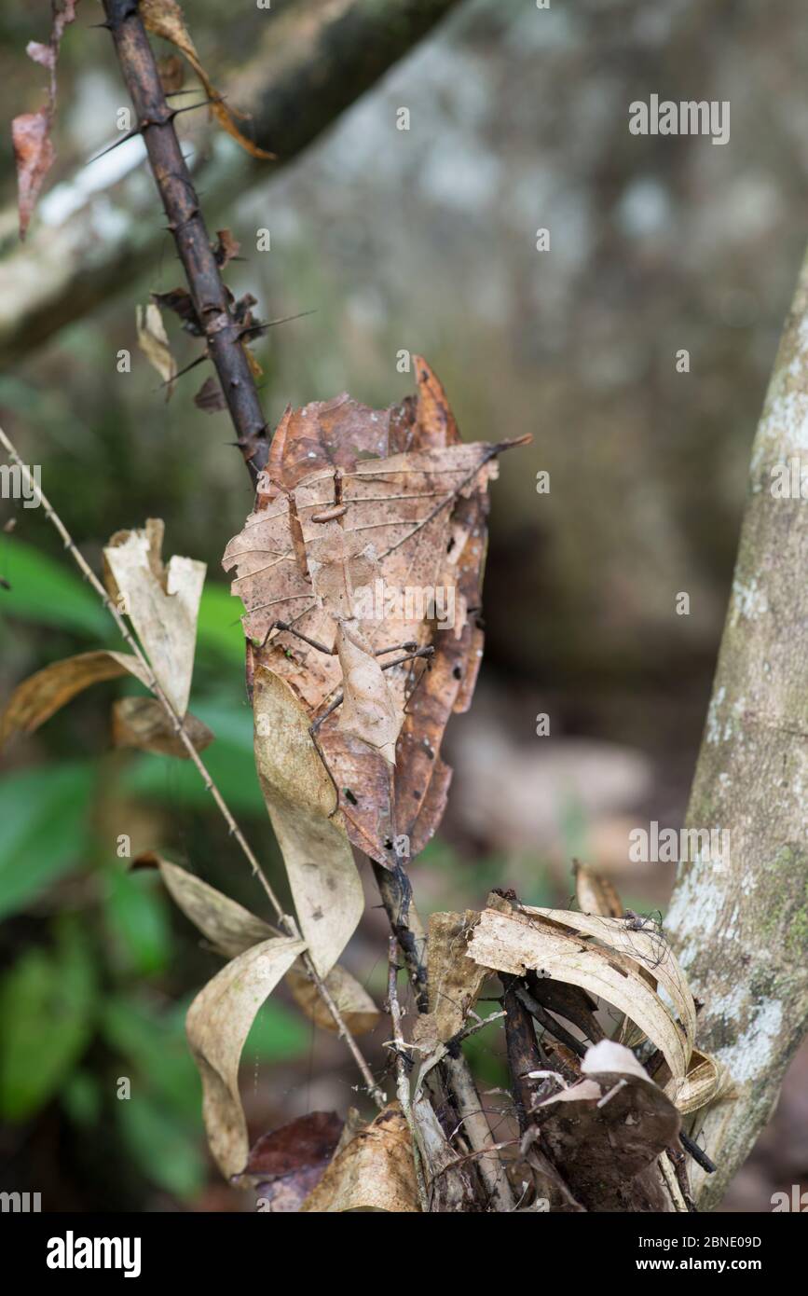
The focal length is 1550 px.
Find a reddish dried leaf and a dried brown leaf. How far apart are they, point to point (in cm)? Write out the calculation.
Reddish dried leaf: at (293, 1160), depth ≈ 34.8 cm
Dried brown leaf: at (411, 555), depth ≈ 34.6 cm
Gap across the image ≈ 13.8 cm
Depth gap = 34.8 - 34.6 = 0.2 cm
Total distance = √(gap across the image² + depth gap²) = √(13.8² + 0.2²) = 13.8 cm
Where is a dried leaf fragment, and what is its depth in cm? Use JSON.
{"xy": [305, 820], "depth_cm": 32.9}
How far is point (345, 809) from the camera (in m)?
0.328
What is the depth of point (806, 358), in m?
0.358
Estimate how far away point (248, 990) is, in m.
0.324
